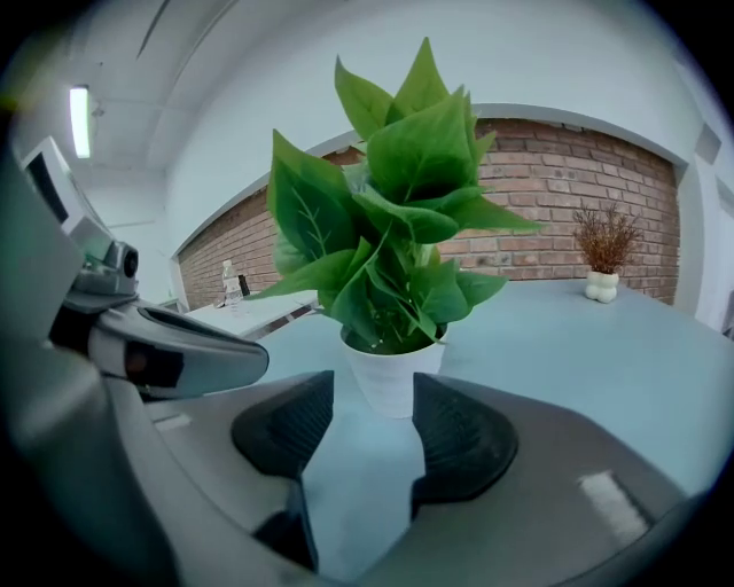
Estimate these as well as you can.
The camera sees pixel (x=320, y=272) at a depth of 11.2cm.
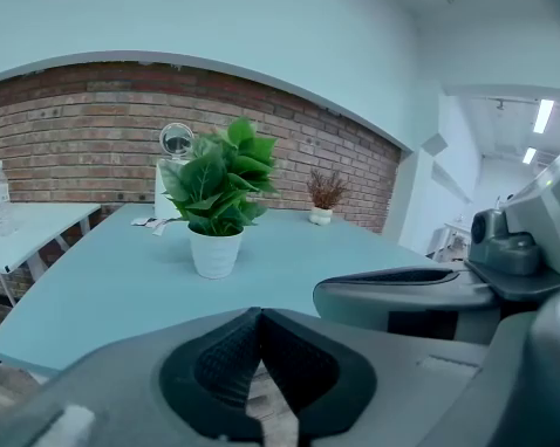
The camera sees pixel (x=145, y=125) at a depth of 58.7cm.
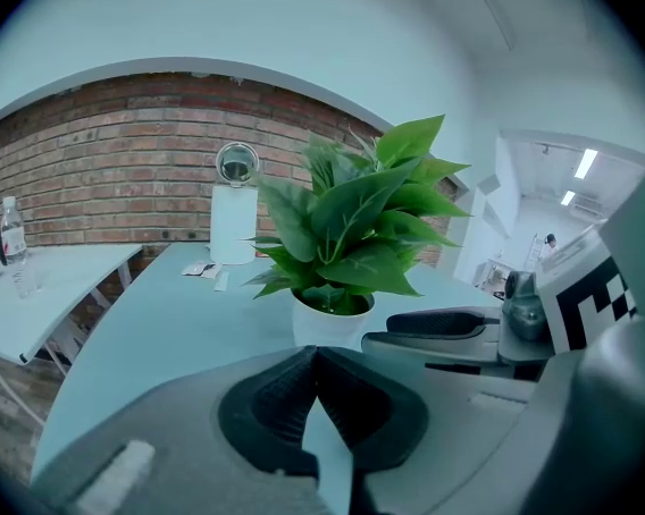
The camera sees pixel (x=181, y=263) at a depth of 38.2cm.
